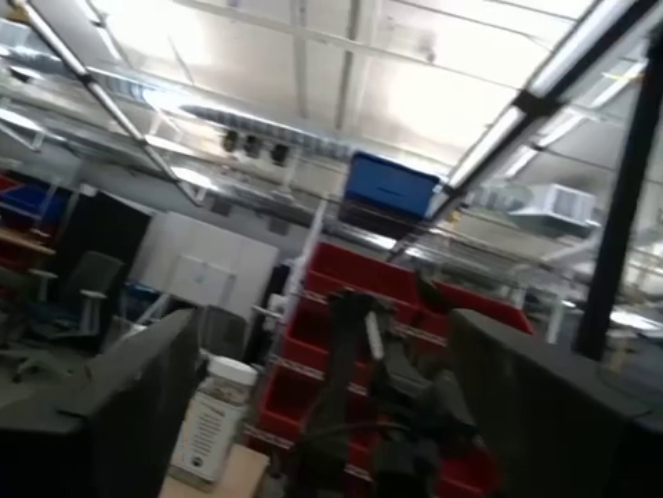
required lateral move for the small jar at (x=220, y=401) - Left
Up/down (gripper camera) from the gripper's centerline to the small jar at (x=220, y=401) - Down
gripper advance to level with the small jar at (x=220, y=401) - 9 inches
